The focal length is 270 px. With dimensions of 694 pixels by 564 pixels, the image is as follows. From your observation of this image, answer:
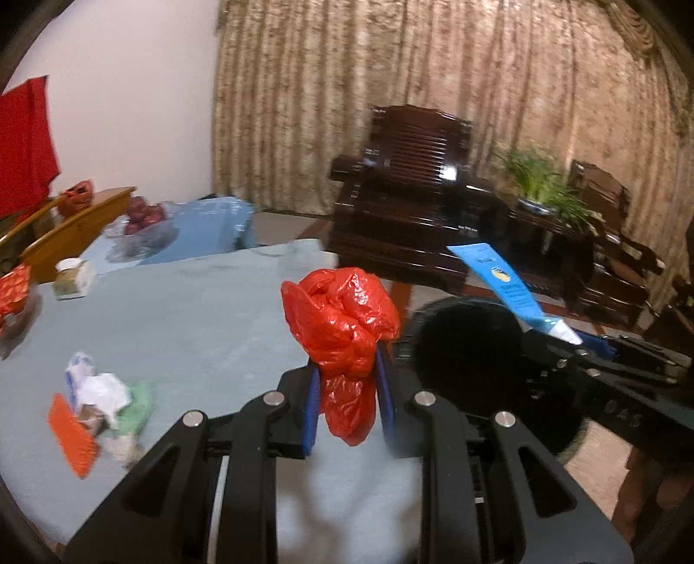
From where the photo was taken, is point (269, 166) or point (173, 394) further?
point (269, 166)

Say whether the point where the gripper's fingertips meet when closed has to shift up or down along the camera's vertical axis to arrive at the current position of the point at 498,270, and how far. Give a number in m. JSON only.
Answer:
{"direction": "up", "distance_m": 0.046}

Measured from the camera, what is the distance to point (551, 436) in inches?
11.45

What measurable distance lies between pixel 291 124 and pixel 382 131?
2.716ft

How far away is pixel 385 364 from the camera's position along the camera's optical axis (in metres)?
0.098

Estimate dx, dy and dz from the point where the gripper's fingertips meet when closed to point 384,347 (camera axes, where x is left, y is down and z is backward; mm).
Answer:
(-15, -8, 20)

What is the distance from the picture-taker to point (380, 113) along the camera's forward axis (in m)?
1.590

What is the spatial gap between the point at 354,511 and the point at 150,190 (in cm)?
229.6

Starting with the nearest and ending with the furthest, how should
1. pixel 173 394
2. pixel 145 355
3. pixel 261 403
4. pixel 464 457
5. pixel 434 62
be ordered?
pixel 464 457 → pixel 261 403 → pixel 173 394 → pixel 145 355 → pixel 434 62

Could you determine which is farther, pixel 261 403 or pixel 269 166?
pixel 269 166

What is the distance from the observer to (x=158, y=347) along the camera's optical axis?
0.331m

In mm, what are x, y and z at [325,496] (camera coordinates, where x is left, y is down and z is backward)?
(23, 207, -201)

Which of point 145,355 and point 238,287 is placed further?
point 238,287

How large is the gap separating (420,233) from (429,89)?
1210mm

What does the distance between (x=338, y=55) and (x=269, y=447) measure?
2392 mm

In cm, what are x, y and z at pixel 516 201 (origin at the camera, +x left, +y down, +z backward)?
(-108.5, -54.0, -143.3)

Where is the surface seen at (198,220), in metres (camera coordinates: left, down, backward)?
(0.514, -0.218, -0.782)

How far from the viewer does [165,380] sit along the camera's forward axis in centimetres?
28.7

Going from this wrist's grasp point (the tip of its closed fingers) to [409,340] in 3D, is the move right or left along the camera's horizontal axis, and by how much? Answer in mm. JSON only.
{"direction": "right", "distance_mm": 82}

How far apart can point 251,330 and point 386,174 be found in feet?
5.333

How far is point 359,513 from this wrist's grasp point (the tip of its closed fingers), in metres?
0.193

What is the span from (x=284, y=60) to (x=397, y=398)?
252.9 cm

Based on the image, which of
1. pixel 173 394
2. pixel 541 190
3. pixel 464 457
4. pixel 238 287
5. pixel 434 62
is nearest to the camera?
pixel 464 457

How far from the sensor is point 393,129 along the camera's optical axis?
5.326 feet

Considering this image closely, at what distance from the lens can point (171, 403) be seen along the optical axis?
260mm

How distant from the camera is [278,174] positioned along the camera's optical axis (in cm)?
217.6

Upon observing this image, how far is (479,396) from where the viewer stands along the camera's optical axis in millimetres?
478
